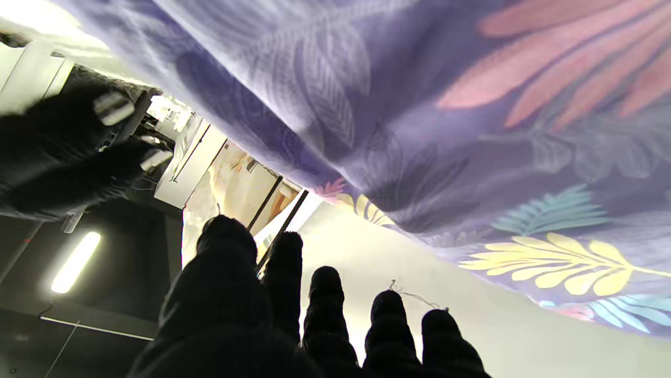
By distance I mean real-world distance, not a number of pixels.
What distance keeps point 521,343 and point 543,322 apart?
1.87 inches

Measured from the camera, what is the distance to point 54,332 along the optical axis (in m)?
2.54

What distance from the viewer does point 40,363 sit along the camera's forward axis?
2490mm

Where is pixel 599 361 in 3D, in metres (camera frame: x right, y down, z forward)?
(0.395, 0.234, 0.409)

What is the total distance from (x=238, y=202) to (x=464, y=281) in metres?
1.34

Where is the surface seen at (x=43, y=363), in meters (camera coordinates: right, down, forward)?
(-2.557, 1.447, 2.498)

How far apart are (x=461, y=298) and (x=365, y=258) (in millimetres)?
241

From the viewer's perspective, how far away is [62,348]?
256.7cm

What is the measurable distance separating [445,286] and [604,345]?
0.23 meters

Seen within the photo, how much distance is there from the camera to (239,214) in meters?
1.54

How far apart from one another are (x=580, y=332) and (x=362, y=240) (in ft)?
1.45

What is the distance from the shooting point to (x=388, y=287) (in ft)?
2.09

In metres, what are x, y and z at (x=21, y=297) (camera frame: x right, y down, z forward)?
(-2.805, 0.883, 2.549)

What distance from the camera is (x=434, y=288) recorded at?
573mm

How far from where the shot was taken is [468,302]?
52.3 cm

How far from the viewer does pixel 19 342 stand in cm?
242.5

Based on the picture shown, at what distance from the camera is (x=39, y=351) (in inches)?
98.00
